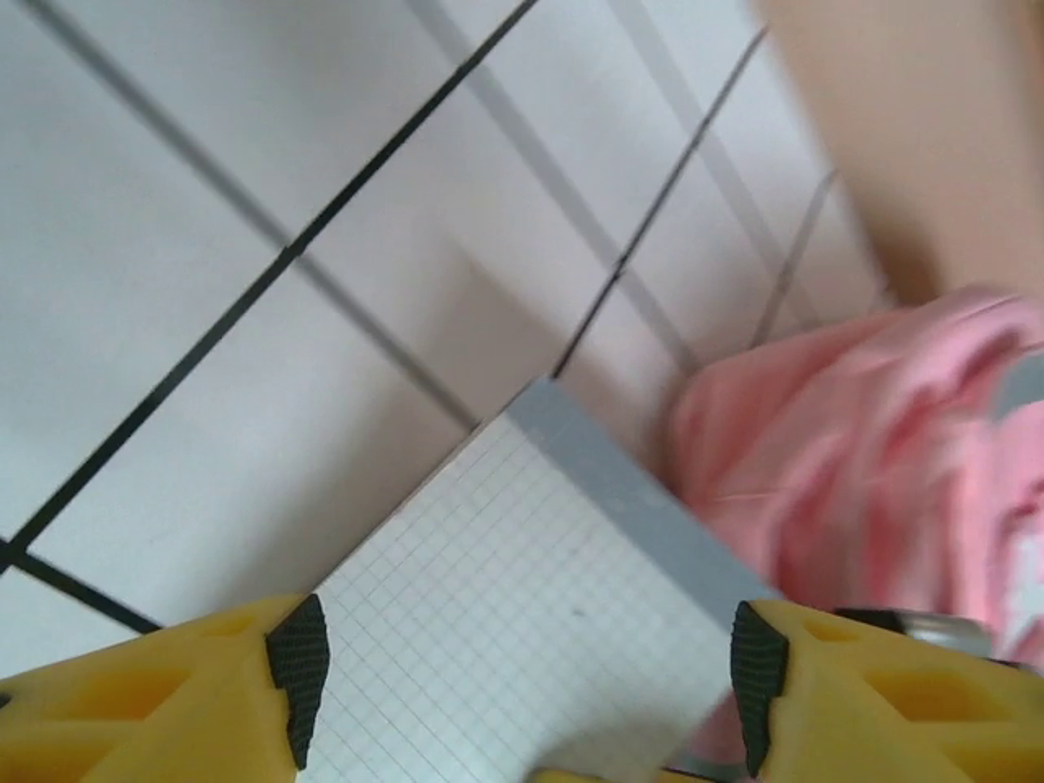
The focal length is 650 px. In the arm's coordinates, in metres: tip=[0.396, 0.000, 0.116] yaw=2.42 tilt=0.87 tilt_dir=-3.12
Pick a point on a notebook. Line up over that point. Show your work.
Notebook: at (522, 604)
Spot straight below the gripper: (262, 545)
Error right in the picture ≈ 0.049 m
Error up in the picture ≈ -0.014 m
Picture right, in the arm's axes = (cos(yaw), sin(yaw)) = (cos(2.42), sin(2.42)) = (-0.751, 0.661)
Picture up, in the arm's axes = (-sin(yaw), cos(yaw)) = (-0.661, -0.751)
Move = error right × picture right + error up × picture up = 0.049 × (-0.751, 0.661) + (-0.014) × (-0.661, -0.751) = (-0.028, 0.043) m
Target = tip + move = (0.396, 0.000) + (-0.028, 0.043) = (0.368, 0.043) m
Distance to move = √((-0.028)² + 0.043²) = 0.051 m
Lined up to begin with (within 0.02 m)? 0.051 ≥ 0.02, so no
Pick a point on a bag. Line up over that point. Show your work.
Bag: at (849, 473)
Spot straight below the gripper: (262, 545)
Error right in the picture ≈ 0.181 m
Error up in the picture ≈ 0.017 m
Picture right, in the arm's axes = (cos(yaw), sin(yaw)) = (cos(2.42), sin(2.42)) = (-0.751, 0.661)
Picture up, in the arm's axes = (-sin(yaw), cos(yaw)) = (-0.661, -0.751)
Move = error right × picture right + error up × picture up = 0.181 × (-0.751, 0.661) + 0.017 × (-0.661, -0.751) = (-0.147, 0.107) m
Target = tip + move = (0.396, 0.000) + (-0.147, 0.107) = (0.249, 0.107) m
Distance to move = √((-0.147)² + 0.107²) = 0.182 m
Lined up to begin with (within 0.02 m)? 0.182 ≥ 0.02, so no
